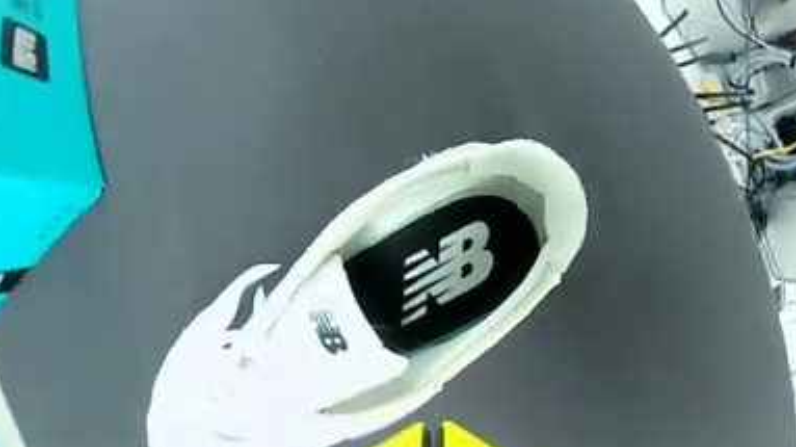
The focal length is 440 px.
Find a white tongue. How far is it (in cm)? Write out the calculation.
Position in the image: (323, 342)
Edge pixels: (293, 297), (358, 394)
Size in pixels = sqrt((358 - 293)**2 + (394 - 297)**2) = 117 px
True size ~ 4.7 cm
Distance from the camera = focal length * true size / size in pixels = 440 * 4.7 / 117 = 17.7 cm
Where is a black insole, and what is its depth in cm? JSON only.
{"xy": [439, 275], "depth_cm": 21.5}
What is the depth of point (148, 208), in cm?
26.8
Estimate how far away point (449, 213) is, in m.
0.213
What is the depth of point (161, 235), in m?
0.268
